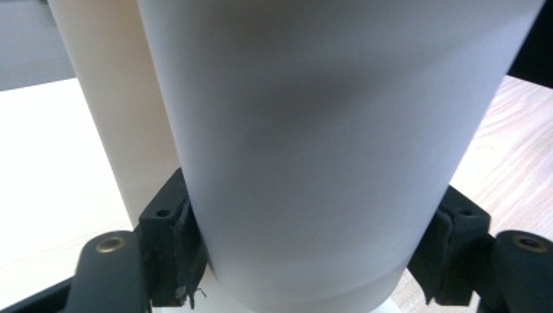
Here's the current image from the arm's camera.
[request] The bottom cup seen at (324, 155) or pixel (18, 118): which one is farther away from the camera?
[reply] pixel (18, 118)
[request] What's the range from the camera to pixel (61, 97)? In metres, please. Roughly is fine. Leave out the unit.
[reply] 0.34
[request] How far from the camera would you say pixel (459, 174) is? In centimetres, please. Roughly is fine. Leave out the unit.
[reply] 25
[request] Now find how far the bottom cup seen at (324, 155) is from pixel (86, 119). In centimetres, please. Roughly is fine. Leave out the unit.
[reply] 32
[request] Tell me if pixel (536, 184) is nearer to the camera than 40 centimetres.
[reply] yes
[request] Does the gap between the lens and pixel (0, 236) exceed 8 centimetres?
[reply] yes
